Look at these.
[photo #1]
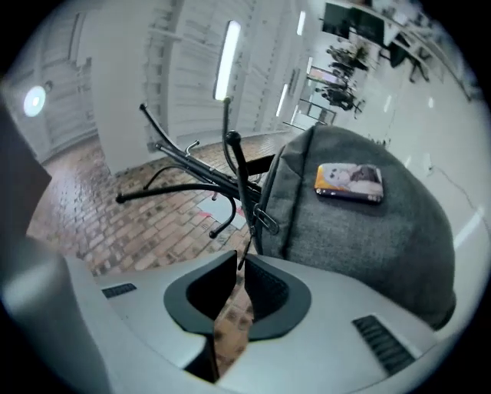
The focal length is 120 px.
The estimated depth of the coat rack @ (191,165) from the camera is 283 millimetres.
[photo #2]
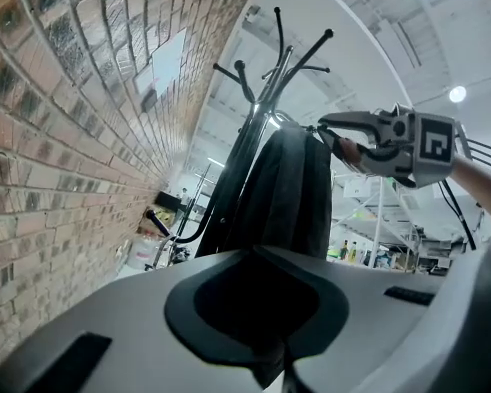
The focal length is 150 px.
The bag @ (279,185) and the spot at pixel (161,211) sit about 2059 millimetres from each other.
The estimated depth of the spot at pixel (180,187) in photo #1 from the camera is 210 millimetres.
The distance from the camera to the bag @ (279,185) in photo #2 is 173 millimetres.
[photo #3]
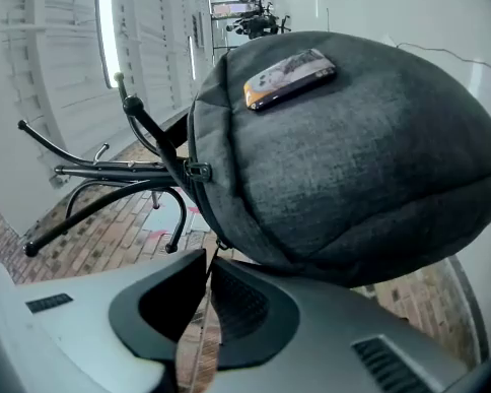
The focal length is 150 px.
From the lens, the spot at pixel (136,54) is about 1354 millimetres away.
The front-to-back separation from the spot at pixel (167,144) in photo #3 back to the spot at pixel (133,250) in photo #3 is 368 millimetres.
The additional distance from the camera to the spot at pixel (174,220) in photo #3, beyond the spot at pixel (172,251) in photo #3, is 413 millimetres.
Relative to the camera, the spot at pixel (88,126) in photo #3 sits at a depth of 1005 millimetres.
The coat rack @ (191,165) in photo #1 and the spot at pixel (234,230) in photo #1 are 454 millimetres apart.
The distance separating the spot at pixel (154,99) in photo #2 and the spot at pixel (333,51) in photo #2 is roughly 1683 millimetres.
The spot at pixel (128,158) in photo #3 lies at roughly 1049 millimetres from the camera.
